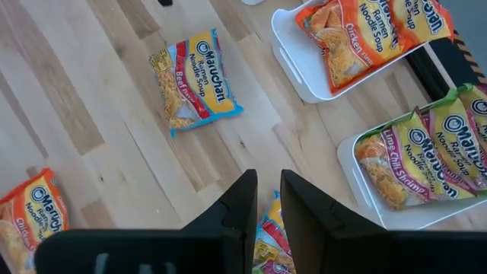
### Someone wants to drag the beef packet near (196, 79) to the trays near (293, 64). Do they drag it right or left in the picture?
right

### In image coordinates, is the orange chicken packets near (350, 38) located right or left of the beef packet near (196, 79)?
right

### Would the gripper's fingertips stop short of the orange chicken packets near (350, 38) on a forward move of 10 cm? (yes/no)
yes

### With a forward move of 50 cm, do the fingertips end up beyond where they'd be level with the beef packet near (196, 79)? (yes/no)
yes

